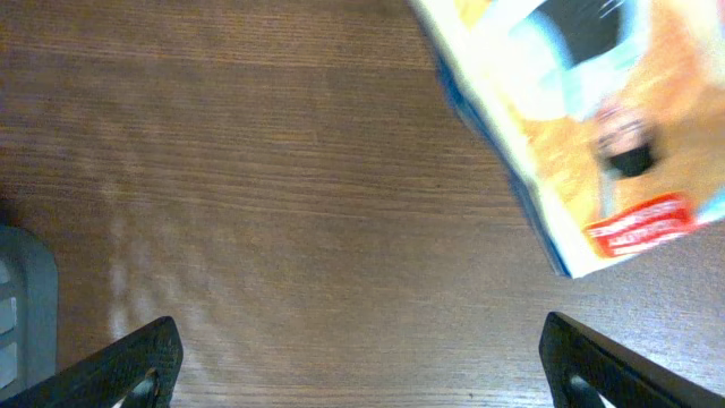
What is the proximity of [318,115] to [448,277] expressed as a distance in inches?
5.92

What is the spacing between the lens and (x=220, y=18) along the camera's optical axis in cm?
25.7

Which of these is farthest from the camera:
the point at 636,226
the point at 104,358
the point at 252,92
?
the point at 252,92

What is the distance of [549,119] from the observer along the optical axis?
114 mm

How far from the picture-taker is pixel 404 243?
270mm

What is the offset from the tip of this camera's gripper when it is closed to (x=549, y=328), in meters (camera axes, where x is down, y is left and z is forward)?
(-0.003, -0.048, -0.003)

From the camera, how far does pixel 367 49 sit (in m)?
0.255

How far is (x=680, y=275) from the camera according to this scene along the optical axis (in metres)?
0.264

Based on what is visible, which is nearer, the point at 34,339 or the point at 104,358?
the point at 104,358

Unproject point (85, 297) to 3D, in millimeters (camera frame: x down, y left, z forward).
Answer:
(72, 217, 283)

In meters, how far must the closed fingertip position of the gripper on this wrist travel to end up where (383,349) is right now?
0.200

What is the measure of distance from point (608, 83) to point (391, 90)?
164 millimetres

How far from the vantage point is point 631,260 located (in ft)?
0.868

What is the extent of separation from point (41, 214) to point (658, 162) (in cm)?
37.7

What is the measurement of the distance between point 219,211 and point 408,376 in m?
0.190

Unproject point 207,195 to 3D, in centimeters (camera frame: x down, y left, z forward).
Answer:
(-0.7, 11.5, 27.1)

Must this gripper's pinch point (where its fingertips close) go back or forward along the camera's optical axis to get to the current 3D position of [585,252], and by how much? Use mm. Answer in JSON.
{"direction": "forward", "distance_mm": 30}

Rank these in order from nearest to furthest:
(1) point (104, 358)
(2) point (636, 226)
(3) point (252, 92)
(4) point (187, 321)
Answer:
1. (1) point (104, 358)
2. (2) point (636, 226)
3. (3) point (252, 92)
4. (4) point (187, 321)

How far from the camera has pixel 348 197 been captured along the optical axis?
268mm

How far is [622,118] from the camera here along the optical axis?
0.113m

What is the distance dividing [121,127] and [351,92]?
0.171 meters

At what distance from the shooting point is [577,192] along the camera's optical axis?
12.1cm

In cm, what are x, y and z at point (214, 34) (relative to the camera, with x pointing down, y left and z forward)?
(-12.0, 10.6, 25.8)

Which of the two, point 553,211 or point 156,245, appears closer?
point 553,211

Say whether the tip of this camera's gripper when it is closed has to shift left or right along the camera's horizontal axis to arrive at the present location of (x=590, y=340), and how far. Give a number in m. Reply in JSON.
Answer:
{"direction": "right", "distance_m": 0.049}

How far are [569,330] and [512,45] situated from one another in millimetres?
81
